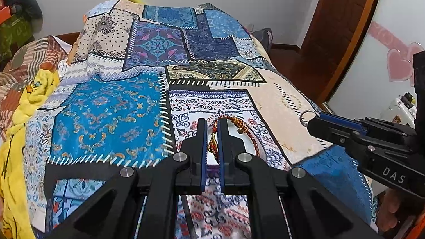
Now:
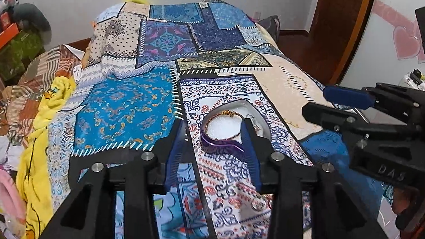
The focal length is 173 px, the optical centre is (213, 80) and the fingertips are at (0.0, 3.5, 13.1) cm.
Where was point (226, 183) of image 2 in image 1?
[216, 210]
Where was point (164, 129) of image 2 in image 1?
[149, 145]
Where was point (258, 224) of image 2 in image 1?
out of view
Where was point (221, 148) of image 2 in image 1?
[211, 171]
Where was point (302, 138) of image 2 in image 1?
[297, 163]
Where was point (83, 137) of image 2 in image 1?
[60, 143]
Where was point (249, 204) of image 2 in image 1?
[240, 232]
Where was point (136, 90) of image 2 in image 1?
[121, 96]
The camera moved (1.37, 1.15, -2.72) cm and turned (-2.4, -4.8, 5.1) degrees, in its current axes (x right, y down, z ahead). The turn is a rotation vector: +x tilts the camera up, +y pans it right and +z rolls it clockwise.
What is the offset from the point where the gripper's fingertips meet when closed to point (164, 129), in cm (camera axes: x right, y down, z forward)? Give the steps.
Same point in image 1: (149, 145)
Lens distortion: too large to triangulate
Depth by eye ~ 26.2 cm
Right of the camera ~ -7.9 cm
Down from the camera ~ 7.9 cm
Offset = (right, down, depth) - fingertips = (-7.9, 7.9, 26.2) - (0.0, 3.5, 13.1) = (-7.9, 4.4, 13.1) cm
If I closed now, would that point be between the fingertips? no
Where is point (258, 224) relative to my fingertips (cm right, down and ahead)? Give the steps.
Same point in image 1: out of view, so can't triangulate
Depth by eye ~ 14.7 cm
Right of the camera ~ 5.4 cm
Down from the camera ~ 17.2 cm
Offset = (right, down, depth) - fingertips = (5.4, 17.2, 14.7) - (0.0, 3.5, 13.1) = (5.4, 13.7, 1.6) cm
If I closed now, would that point be between the fingertips? no
